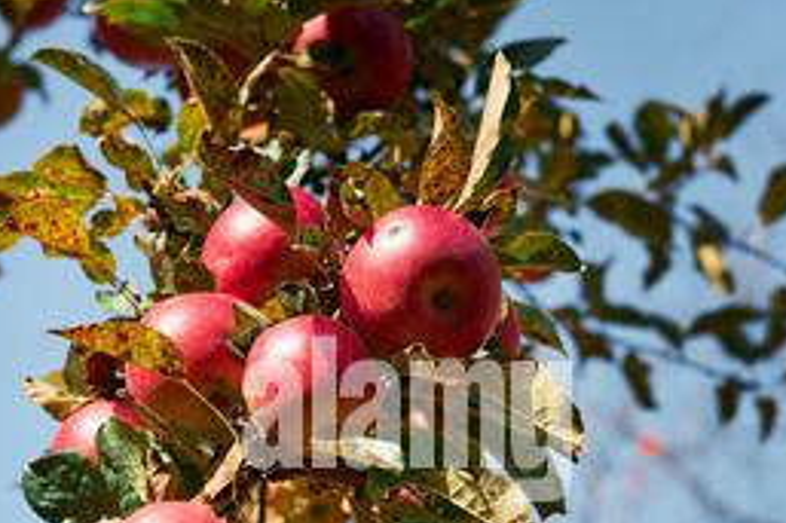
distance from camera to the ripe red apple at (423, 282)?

115 centimeters

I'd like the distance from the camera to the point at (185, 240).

133 centimeters

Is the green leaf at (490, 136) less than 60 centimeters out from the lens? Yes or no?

No

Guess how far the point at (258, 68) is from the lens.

140 centimeters

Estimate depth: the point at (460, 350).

118 centimeters

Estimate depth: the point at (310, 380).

114 centimeters

